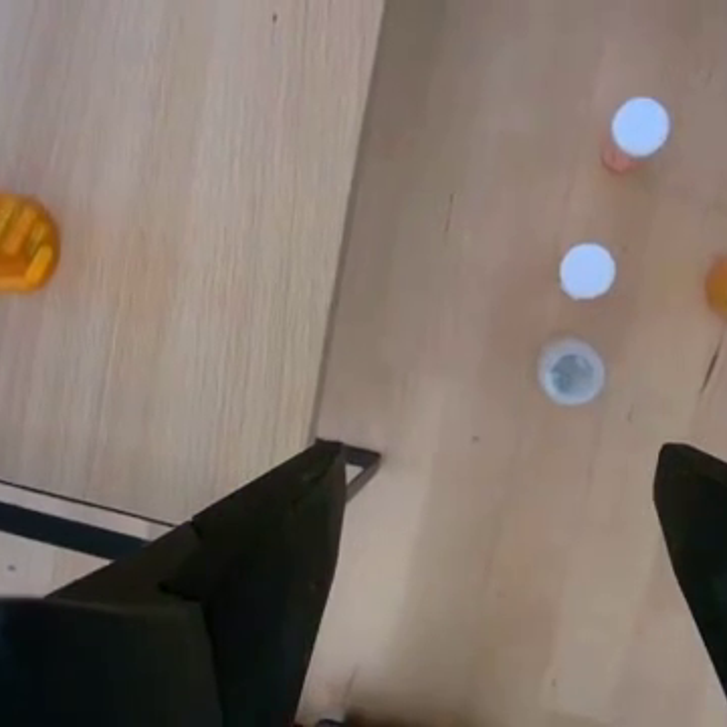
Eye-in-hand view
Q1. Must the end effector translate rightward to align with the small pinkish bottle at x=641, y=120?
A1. yes

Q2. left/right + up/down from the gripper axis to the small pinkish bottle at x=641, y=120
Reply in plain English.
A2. In the gripper's own frame, pointing the fingers straight at the small pinkish bottle at x=641, y=120 calls for a shift of 8.5 cm right and 6.2 cm up.

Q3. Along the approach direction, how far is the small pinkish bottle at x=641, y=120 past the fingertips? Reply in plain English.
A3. The approach depth from the fingertips to the small pinkish bottle at x=641, y=120 is about 23.4 cm.

